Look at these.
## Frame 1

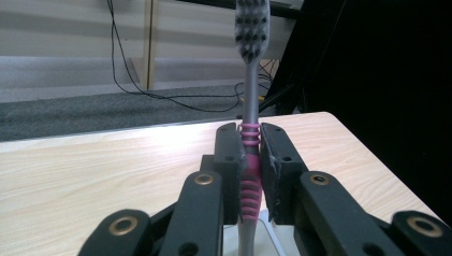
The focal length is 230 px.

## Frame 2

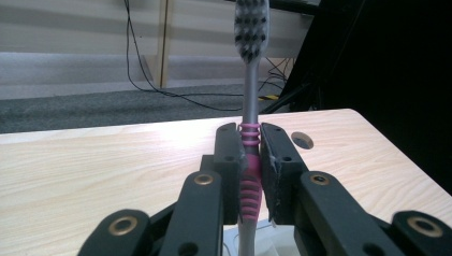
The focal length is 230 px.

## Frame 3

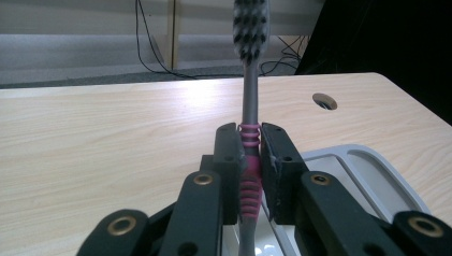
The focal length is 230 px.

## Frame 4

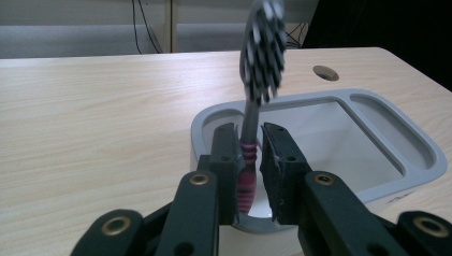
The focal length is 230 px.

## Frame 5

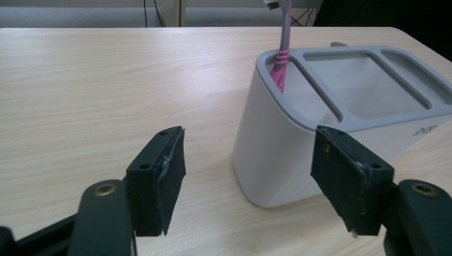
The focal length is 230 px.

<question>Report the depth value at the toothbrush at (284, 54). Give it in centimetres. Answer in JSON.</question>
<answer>{"answer_cm": 16.0}</answer>
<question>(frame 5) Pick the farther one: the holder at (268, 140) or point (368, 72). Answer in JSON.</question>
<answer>{"answer": "point (368, 72)"}</answer>
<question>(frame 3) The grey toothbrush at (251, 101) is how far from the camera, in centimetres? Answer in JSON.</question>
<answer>{"answer_cm": 9.4}</answer>
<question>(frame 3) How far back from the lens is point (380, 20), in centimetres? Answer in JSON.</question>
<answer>{"answer_cm": 116.2}</answer>
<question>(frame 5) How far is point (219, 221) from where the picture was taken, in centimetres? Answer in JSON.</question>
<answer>{"answer_cm": 19.2}</answer>
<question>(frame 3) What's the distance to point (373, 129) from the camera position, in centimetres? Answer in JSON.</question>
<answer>{"answer_cm": 40.7}</answer>
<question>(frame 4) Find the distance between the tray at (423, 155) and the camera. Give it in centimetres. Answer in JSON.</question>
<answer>{"answer_cm": 14.8}</answer>
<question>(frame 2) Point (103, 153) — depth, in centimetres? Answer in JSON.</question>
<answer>{"answer_cm": 34.3}</answer>
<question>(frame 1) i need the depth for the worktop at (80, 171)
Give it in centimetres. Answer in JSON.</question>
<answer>{"answer_cm": 34.5}</answer>
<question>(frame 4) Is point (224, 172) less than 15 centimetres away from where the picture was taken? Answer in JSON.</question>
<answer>{"answer": true}</answer>
